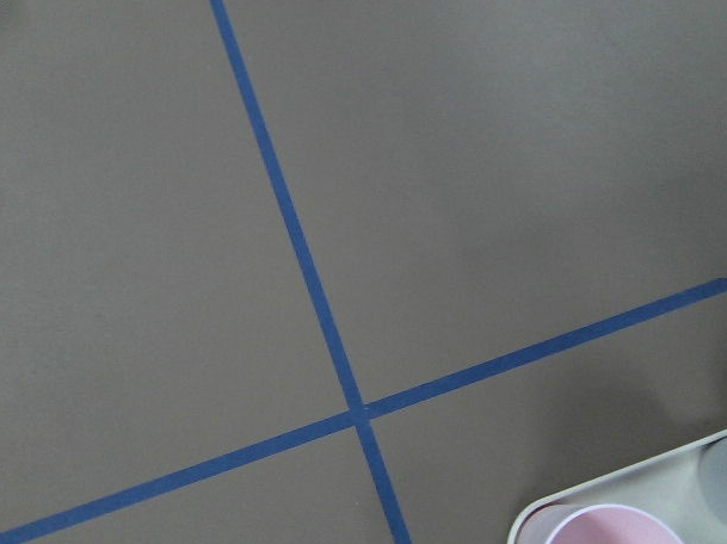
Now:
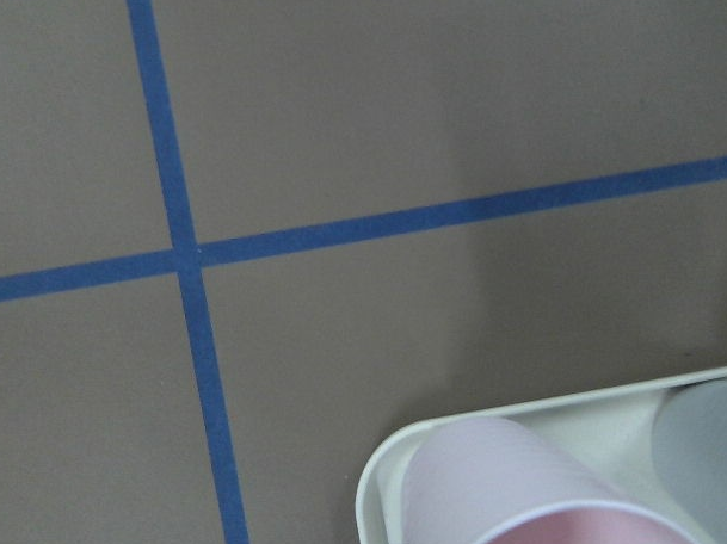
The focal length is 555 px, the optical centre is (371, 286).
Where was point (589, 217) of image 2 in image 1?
[677, 345]
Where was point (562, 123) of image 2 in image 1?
[638, 289]
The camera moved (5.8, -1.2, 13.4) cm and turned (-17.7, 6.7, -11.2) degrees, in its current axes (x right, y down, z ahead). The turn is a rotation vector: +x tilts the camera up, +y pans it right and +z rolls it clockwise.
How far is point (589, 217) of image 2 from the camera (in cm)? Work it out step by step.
Match in image 1: (677, 345)
Lens distortion: small
Corrected for the turn = (677, 345) rotated by (17.7, -6.7, 11.2) degrees = (597, 224)
Disparity in x = 597 - 589 = 8 px, too small to triangulate
Depth: about 24.1 cm
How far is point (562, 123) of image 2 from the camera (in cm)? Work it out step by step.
Match in image 1: (638, 289)
Lens distortion: small
Corrected for the turn = (638, 289) rotated by (17.7, -6.7, 11.2) degrees = (580, 163)
Disparity in y = 163 - 123 = 40 px
Pixels from centre = 163 - 286 = -123 px
Depth = (focal length * move down - pixels from centre * move ahead) / disparity = (555 * (-1.2) - (-123) * 13.4) / 40 = (-666 - (-1648.2)) / 40 = 982.2 / 40 = 24.6 cm
